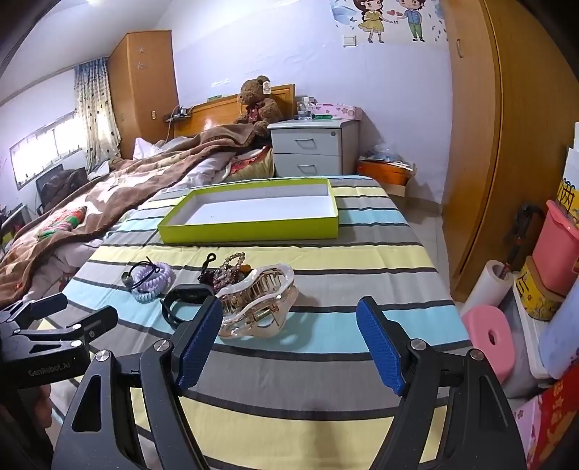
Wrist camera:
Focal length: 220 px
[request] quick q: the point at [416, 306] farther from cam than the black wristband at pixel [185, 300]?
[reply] no
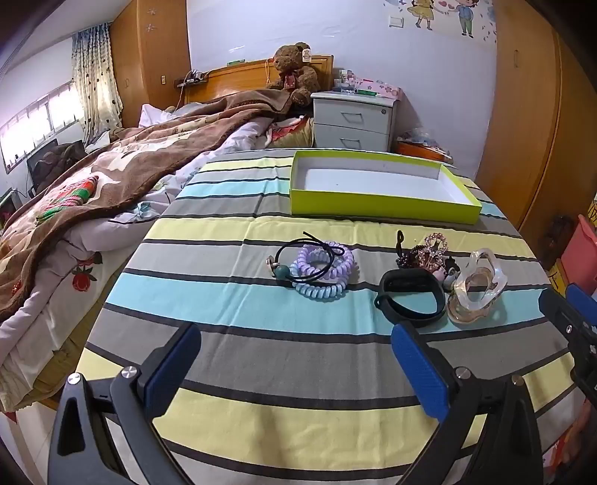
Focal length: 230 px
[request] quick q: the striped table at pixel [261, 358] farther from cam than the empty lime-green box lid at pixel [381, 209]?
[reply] no
